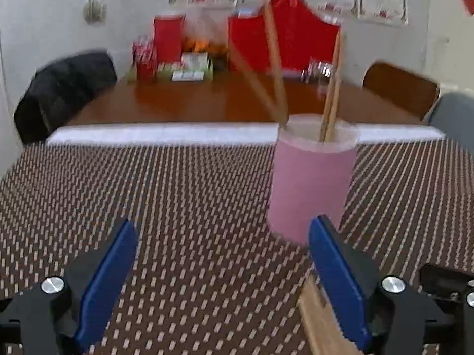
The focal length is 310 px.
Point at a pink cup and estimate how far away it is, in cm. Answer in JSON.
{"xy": [312, 175], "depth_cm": 27.0}
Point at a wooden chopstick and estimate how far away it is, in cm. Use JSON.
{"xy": [329, 100], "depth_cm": 32.0}
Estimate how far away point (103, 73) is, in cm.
96.4
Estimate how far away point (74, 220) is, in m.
0.315
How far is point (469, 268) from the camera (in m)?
0.234
